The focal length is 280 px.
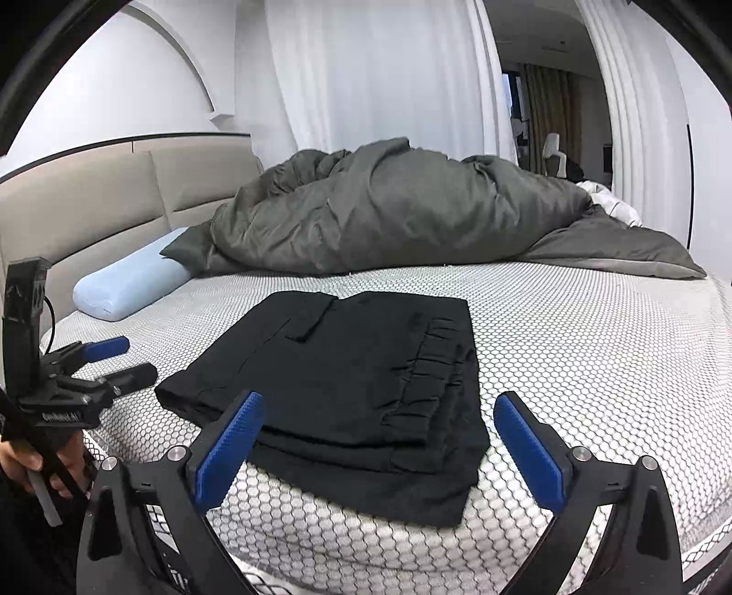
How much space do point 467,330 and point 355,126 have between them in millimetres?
1841

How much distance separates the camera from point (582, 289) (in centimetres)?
42.5

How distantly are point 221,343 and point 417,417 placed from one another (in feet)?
0.889

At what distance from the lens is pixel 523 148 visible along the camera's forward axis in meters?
2.884

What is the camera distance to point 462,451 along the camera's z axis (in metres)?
0.180

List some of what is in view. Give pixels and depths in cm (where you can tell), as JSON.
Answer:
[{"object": "light-blue pillow", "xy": [133, 284]}, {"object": "pants", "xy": [348, 375], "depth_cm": 26.5}, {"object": "rumpled grey duvet", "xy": [389, 215], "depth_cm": 57.4}, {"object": "beige headboard", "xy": [115, 197]}]

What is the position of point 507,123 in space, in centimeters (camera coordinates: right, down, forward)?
(81.8, -121.1, 134.2)

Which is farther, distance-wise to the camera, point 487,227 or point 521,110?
point 521,110

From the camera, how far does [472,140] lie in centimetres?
148.2

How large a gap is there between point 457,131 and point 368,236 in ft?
4.736

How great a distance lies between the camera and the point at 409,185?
1.881 ft

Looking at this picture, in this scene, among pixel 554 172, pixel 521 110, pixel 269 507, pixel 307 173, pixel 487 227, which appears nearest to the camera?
pixel 269 507

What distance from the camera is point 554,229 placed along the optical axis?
1.862 feet

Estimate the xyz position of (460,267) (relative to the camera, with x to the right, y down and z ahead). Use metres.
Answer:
(0.178, -0.103, 0.583)

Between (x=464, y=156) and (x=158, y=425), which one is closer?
(x=158, y=425)

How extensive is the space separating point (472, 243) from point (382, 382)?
1.395 ft

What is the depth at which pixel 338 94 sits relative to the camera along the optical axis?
148.9 cm

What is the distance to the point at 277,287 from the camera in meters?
0.622
